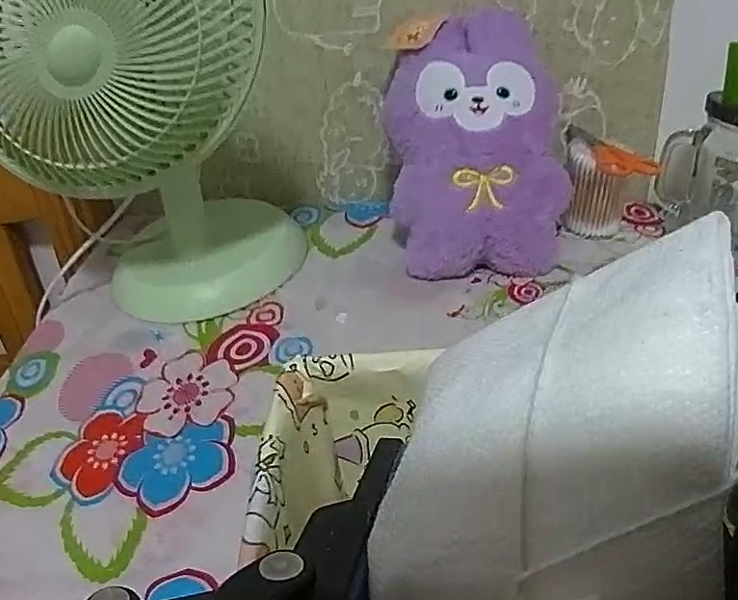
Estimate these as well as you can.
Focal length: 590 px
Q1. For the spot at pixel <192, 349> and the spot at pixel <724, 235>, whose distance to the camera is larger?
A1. spot at pixel <192, 349>

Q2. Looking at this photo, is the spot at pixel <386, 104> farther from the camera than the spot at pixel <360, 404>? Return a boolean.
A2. true

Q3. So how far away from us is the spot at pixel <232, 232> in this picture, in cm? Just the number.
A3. 49.0

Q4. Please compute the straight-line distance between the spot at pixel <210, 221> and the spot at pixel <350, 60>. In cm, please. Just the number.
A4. 18.5

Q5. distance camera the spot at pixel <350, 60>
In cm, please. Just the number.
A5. 49.9

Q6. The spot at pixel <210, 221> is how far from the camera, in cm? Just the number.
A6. 50.8

